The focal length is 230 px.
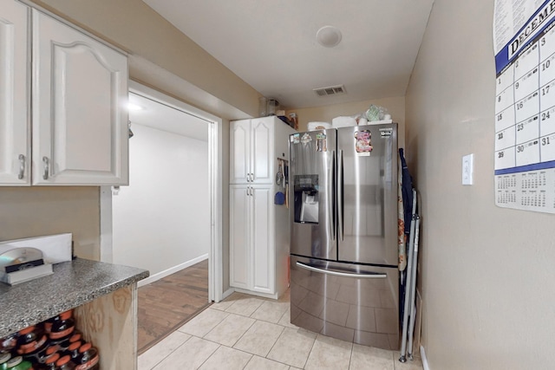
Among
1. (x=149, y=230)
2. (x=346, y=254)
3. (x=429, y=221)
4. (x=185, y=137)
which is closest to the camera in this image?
(x=429, y=221)

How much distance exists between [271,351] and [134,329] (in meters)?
1.20

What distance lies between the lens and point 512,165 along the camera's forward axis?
62cm

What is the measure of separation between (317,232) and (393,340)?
991 millimetres

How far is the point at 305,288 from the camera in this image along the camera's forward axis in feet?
6.74

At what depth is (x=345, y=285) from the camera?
1.87 metres

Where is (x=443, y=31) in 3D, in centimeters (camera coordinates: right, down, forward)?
(92, -85, 127)

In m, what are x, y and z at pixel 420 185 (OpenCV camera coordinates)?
(1.20, 0.00, 1.92)

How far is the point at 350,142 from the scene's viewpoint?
1.88 metres

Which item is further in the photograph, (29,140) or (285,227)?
(285,227)

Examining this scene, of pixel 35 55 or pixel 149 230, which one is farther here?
pixel 149 230

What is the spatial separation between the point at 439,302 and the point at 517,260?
3.11ft

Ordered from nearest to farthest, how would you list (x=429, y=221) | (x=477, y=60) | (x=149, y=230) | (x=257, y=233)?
(x=477, y=60)
(x=429, y=221)
(x=257, y=233)
(x=149, y=230)

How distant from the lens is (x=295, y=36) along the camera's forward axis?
180cm

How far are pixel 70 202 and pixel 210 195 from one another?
1.41m

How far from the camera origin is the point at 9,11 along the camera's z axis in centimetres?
92

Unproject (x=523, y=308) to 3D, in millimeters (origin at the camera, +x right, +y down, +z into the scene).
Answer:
(639, 320, 591)

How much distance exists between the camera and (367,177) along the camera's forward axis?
1829 millimetres

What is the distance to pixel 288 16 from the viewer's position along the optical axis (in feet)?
5.23

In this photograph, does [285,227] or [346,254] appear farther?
[285,227]

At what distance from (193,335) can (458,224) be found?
2.20 metres

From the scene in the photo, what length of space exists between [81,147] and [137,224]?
7.85 ft

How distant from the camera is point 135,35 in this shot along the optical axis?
1.42 m
